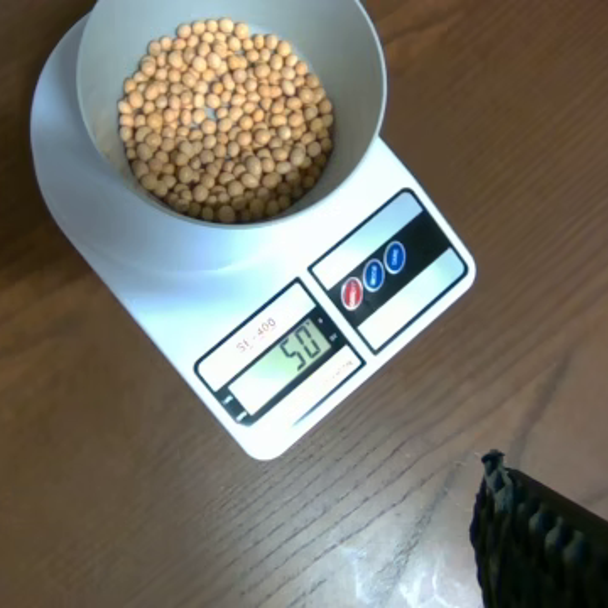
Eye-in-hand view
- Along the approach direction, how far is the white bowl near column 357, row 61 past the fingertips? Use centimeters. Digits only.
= 17.5
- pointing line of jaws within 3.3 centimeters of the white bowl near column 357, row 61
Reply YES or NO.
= NO
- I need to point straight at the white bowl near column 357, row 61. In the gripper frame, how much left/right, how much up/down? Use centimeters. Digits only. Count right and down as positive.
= (5.0, -6.4)
